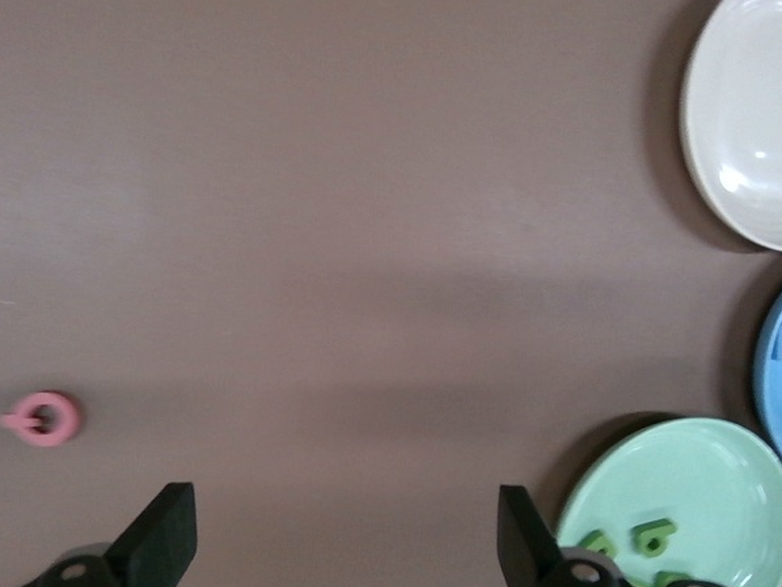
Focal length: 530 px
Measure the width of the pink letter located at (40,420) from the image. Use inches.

1.4 inches

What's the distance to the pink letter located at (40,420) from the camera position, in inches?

12.2 inches

